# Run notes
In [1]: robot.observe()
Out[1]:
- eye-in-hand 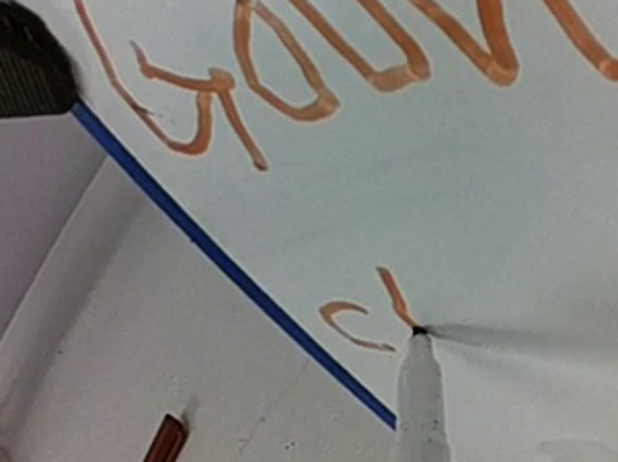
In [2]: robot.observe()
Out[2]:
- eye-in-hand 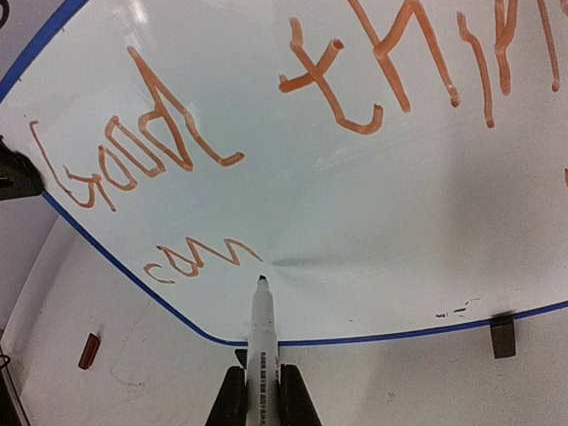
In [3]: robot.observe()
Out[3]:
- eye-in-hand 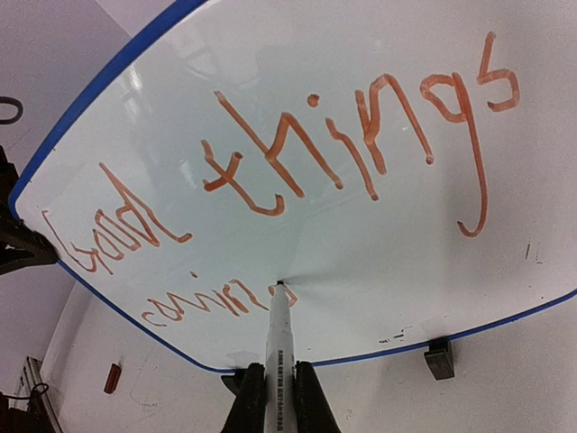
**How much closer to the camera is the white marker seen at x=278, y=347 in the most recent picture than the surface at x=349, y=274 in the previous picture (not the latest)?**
4.7 cm

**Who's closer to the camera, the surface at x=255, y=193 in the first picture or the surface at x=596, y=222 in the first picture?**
The surface at x=596, y=222 in the first picture

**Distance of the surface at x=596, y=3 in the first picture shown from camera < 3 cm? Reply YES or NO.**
NO

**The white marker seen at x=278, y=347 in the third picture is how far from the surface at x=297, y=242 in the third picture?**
About 4.5 cm

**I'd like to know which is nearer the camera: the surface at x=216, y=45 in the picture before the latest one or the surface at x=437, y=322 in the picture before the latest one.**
The surface at x=216, y=45 in the picture before the latest one

